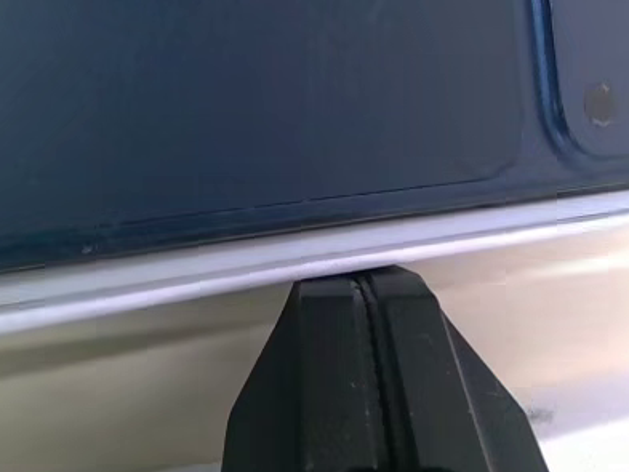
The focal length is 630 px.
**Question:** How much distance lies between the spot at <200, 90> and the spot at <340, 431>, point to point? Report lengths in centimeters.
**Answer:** 4.4

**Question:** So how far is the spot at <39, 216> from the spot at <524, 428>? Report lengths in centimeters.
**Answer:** 5.8

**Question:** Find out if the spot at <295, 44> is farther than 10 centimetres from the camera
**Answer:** No.

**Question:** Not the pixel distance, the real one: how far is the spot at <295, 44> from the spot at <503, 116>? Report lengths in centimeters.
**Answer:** 3.5

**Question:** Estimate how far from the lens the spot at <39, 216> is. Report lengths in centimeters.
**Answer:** 7.2

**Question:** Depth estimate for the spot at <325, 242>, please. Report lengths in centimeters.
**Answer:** 8.8

